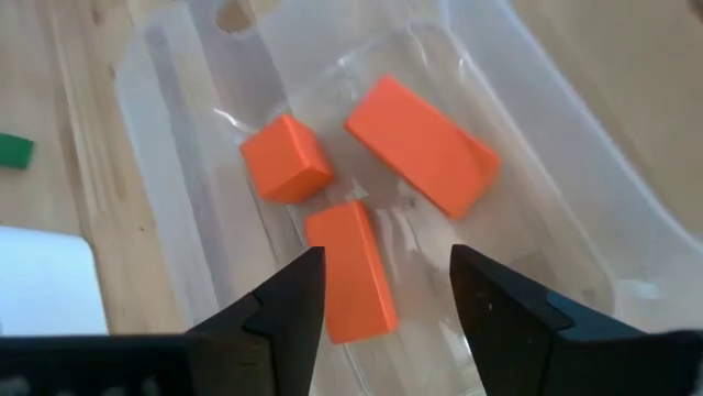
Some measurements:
Query: Work out how much the end effector should move sideways and vertically to point at the orange block at pixel (445, 163).
Result: Move the gripper 0.9 in to the right and 0.8 in up.
Query: In this picture, how far from the camera is the green block at pixel (15, 146)?
Result: Roughly 11.4 in.
Query: Quick one: depth of the orange block at pixel (445, 163)?
Result: Roughly 5.5 in from the viewpoint.
